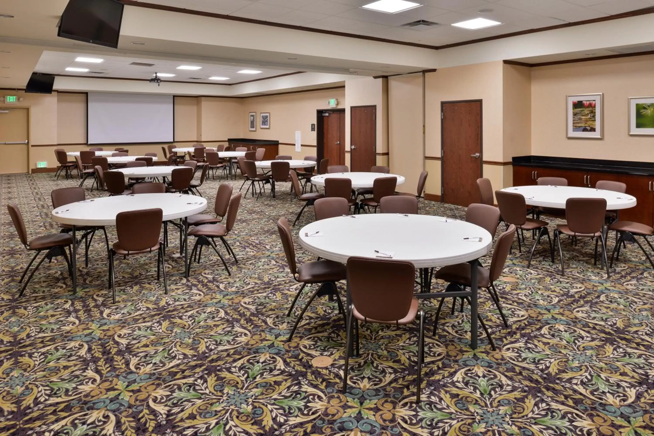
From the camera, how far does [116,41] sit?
19.5 feet

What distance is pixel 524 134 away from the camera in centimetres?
959

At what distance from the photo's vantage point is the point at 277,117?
18.4 metres

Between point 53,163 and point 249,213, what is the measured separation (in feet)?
40.2

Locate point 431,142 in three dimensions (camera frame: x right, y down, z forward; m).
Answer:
(2.33, -1.67, 10.73)

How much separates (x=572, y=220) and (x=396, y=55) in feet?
18.6

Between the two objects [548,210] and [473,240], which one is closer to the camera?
[473,240]

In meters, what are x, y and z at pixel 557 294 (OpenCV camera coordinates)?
(2.26, 0.75, 4.74)

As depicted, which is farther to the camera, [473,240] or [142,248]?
[142,248]

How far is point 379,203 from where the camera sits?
6.77 m

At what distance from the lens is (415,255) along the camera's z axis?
3.16 metres

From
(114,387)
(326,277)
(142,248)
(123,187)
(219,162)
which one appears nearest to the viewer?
(114,387)

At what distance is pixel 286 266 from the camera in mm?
5707

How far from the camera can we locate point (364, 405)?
9.32 feet

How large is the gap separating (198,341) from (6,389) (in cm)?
125

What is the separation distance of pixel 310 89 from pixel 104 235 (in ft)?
34.6

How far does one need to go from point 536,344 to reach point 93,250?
5.65 m

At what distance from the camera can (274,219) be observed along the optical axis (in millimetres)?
8711

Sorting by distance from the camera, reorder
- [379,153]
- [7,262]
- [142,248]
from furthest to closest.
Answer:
1. [379,153]
2. [7,262]
3. [142,248]

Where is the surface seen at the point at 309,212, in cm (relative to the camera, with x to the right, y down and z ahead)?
(-34, -11, 952)

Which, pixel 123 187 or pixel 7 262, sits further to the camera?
pixel 123 187

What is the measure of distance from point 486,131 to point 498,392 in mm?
7319

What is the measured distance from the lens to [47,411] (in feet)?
9.21
